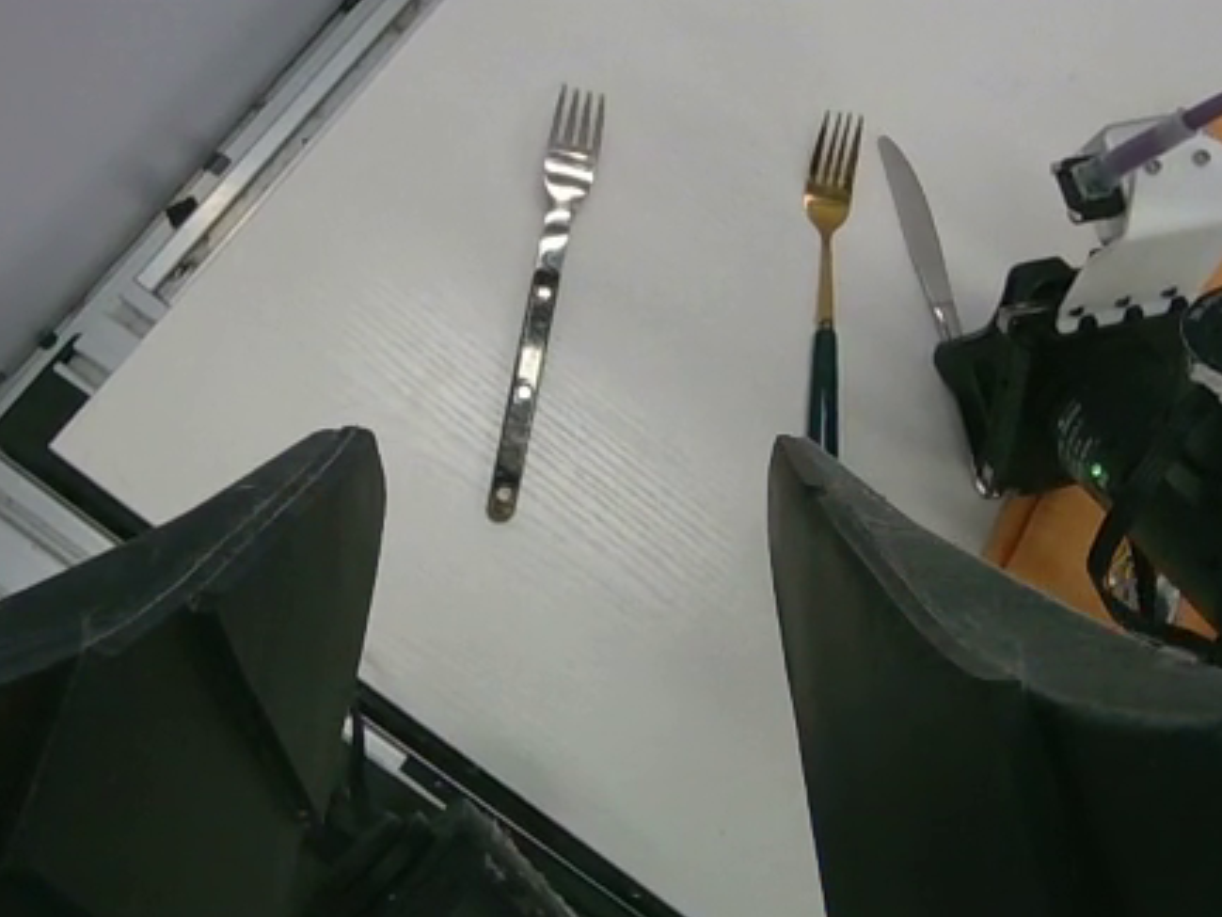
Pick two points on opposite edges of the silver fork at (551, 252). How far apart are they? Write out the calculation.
True size: about 21.2 cm
Edges: (498, 521), (584, 92)
Size in the image = sqrt((584 - 498)^2 + (521 - 92)^2) = 438 px
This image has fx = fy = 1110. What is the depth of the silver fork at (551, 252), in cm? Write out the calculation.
Distance from the camera = focal length * true size / size in the image = 1110 * 21.2 / 438 = 53.7 cm
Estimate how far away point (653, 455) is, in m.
0.508
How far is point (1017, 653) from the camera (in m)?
0.075
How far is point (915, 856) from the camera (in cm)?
7.5
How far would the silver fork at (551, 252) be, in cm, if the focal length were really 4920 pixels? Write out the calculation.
Distance from the camera = focal length * true size / size in the image = 4920 * 21.2 / 438 = 238.1 cm
